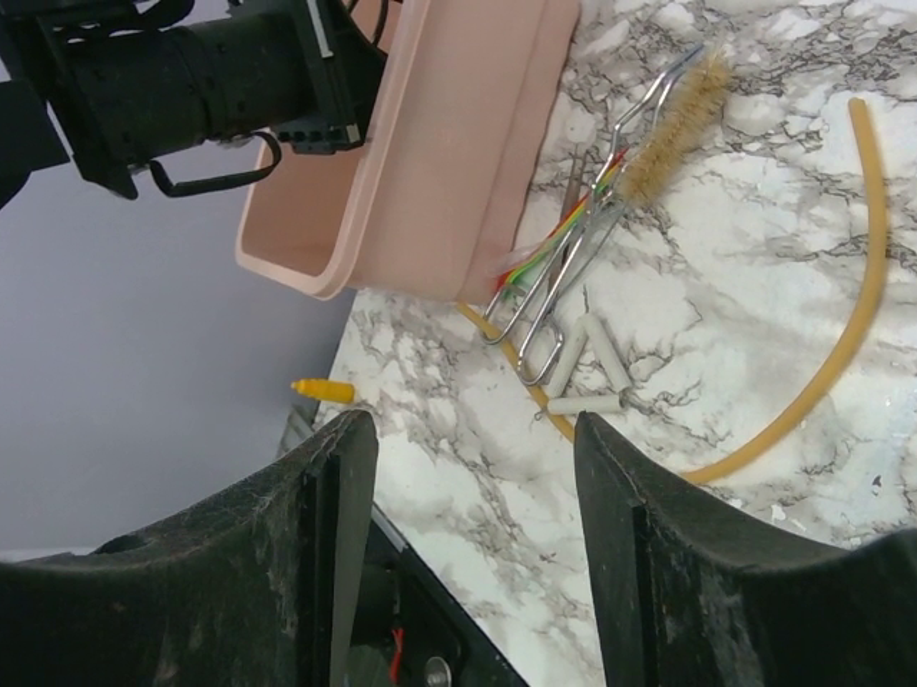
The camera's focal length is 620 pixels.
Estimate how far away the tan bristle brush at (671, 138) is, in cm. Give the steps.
Physical span ≈ 9.8 cm
Endpoints: (629, 202), (726, 57)
Span in the image = √((726 − 629)² + (202 − 57)²) = 174 px
Distance = focal length × physical span / span in the image = 620 × 9.8 / 174 = 34.9 cm
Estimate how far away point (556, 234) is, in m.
0.428
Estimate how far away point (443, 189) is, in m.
0.423
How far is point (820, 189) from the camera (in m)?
0.304
